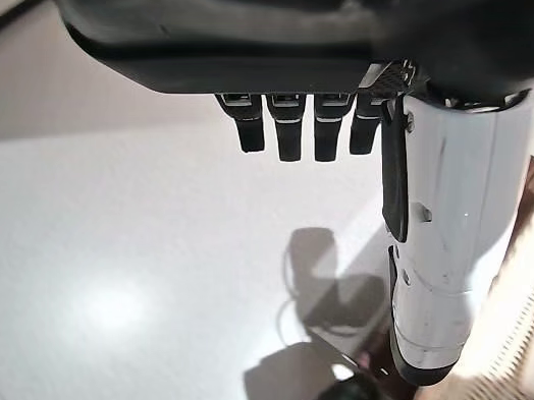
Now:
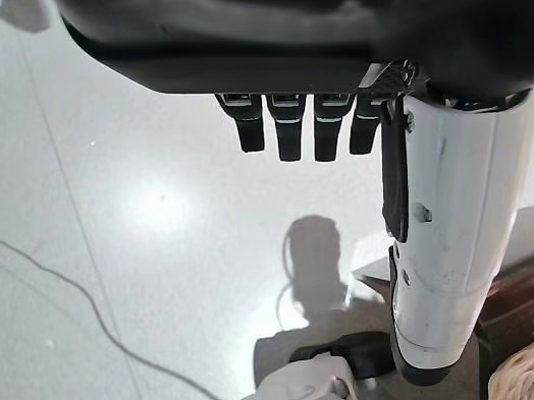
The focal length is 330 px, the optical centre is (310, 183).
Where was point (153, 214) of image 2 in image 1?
[82, 354]
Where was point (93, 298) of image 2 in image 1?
out of view
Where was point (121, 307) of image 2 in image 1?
out of view
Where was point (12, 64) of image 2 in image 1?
out of view
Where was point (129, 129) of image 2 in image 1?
[26, 275]
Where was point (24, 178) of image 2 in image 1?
out of view
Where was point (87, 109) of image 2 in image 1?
out of view
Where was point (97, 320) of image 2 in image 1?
out of view
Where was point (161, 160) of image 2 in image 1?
[72, 293]
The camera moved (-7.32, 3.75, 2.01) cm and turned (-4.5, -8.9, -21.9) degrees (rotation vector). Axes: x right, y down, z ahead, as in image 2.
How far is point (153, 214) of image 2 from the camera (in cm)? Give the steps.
Same point in image 1: (82, 354)
Lens distortion: small
With the camera's turn undone = (82, 354) rotated by (4.5, 8.9, 21.9) degrees = (119, 233)
Shift in x = 119 - 153 = -34 px
Pixels from centre = 119 - 310 = -191 px
Depth = (focal length × move right - pixels from centre × move ahead) / shift = (330 × (-7.32) - (-191) × 2.01) / (-34) = (-2415.6 - (-383.91)) / (-34) = -2031.69 / (-34) = 59.8 cm
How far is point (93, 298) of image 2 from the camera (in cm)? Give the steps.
Same point in image 1: out of view, so can't triangulate
Depth by eye ≈ 55.8 cm
